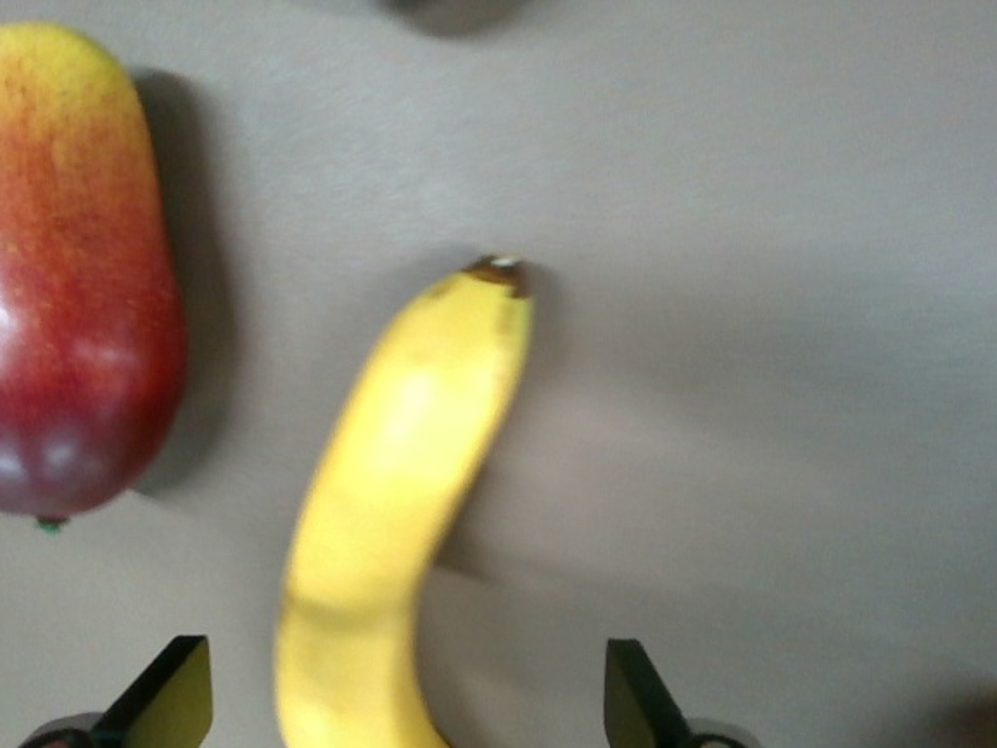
Could you tell me how far to the left or right the red-yellow mango @ (38, 278) is from the fingers in mm?
left 80
Report the red-yellow mango @ (38, 278)'s offset above or below the gripper's aim line in the gripper's frame. Report lengths in mm.
up 95
So how far away from us is the red-yellow mango @ (38, 278) in this picture in mm? Digits only.
146
